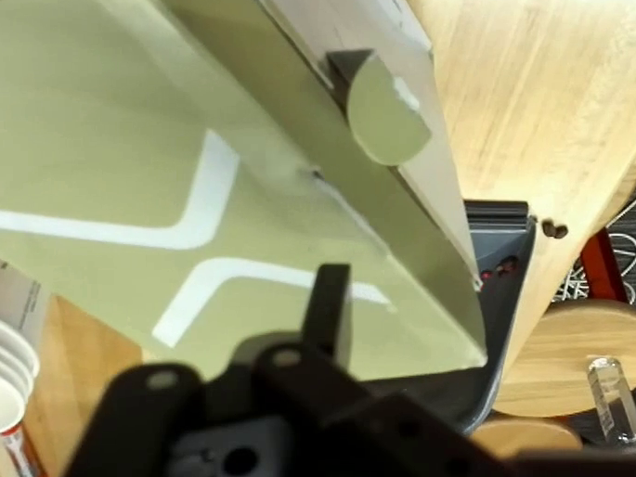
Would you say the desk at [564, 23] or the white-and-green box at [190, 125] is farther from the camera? The desk
